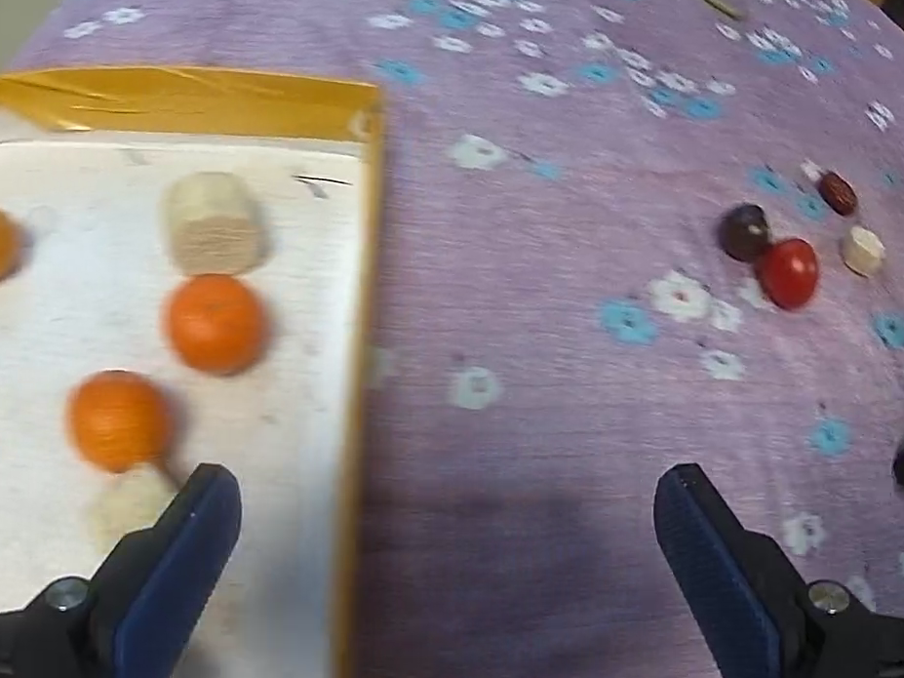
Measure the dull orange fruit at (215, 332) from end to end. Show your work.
True span ≈ 3.3 cm
Endpoints: (215, 274), (215, 374)
Apparent span = 374 - 274 = 100 px
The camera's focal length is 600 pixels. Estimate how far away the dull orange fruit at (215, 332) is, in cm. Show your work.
Distance = focal length * true span / apparent span = 600 * 3.3 / 100 = 19.8 cm
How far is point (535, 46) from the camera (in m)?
0.356
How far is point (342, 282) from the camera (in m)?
0.232
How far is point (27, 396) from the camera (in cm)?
18.1
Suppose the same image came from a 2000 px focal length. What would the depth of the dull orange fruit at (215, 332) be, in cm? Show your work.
Distance = focal length * true span / apparent span = 2000 * 3.3 / 100 = 66.0 cm
